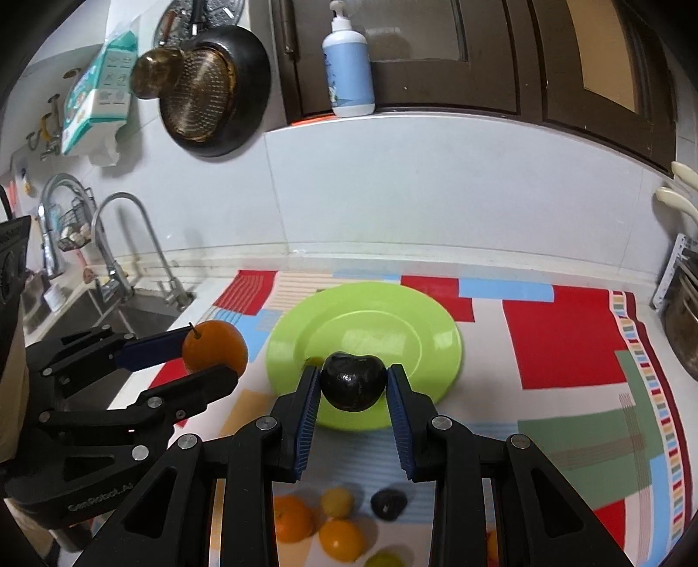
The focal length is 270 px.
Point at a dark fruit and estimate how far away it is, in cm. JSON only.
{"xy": [354, 384], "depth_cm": 10.9}
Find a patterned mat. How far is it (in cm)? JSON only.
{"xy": [567, 339], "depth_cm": 26.7}
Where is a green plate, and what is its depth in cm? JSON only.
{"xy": [436, 349], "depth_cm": 28.0}
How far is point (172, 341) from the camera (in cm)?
13.0
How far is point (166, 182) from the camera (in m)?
0.40
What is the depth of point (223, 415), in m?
0.25
